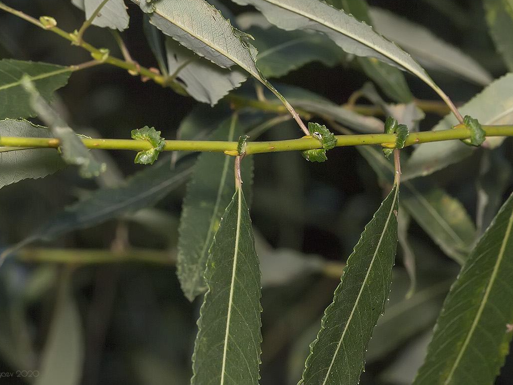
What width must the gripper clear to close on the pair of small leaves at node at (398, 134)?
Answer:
The physical width of the pair of small leaves at node at (398, 134) comes out to 0.6 cm.
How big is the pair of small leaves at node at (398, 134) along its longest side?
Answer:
The span of the pair of small leaves at node at (398, 134) along its longest direction is 1.1 cm.
